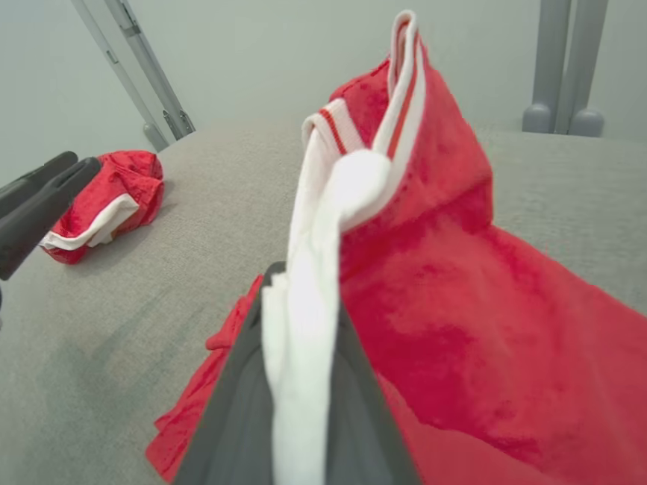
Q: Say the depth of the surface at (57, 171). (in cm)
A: Roughly 24.0 cm from the viewpoint.
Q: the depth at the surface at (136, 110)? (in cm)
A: Somewhere near 106.6 cm.
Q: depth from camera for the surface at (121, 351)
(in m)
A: Roughly 0.268 m.
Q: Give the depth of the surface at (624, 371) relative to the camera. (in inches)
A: 7.0 in or so.
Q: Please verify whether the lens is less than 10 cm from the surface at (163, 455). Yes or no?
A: No
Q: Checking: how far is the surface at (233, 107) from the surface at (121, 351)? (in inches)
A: They're about 34.8 in apart.
